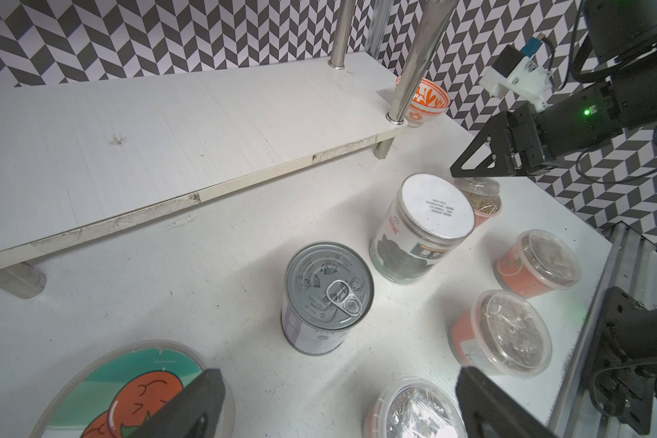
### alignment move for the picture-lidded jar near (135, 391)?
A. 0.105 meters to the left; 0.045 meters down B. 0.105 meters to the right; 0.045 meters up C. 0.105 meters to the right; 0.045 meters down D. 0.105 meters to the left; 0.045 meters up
A

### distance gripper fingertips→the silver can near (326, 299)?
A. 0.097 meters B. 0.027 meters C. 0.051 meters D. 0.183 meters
A

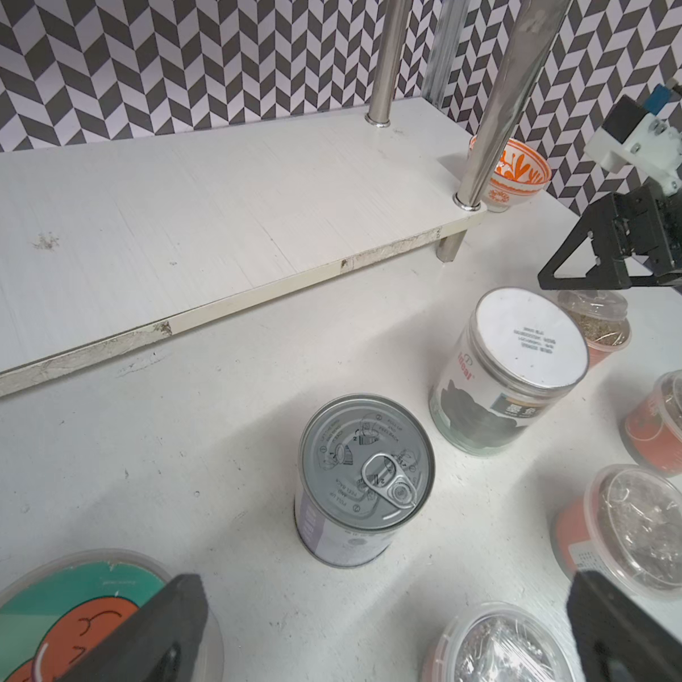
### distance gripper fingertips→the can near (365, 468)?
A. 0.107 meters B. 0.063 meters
A

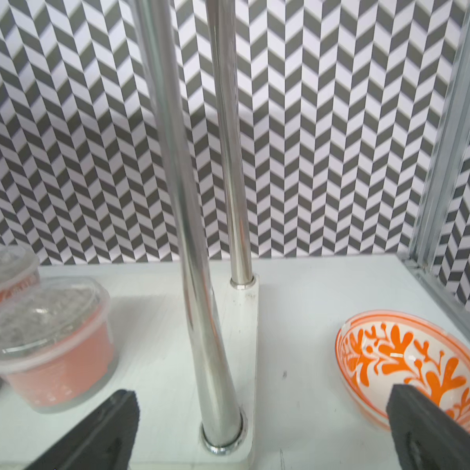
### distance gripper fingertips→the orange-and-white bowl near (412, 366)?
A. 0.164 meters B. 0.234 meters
B

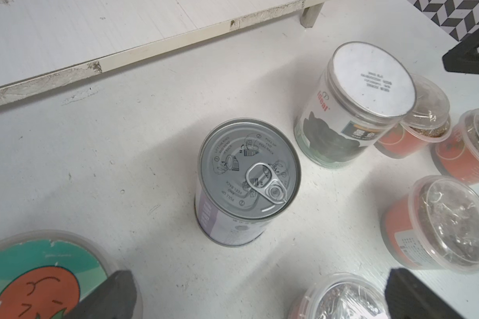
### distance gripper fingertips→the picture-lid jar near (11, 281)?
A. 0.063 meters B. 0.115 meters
B

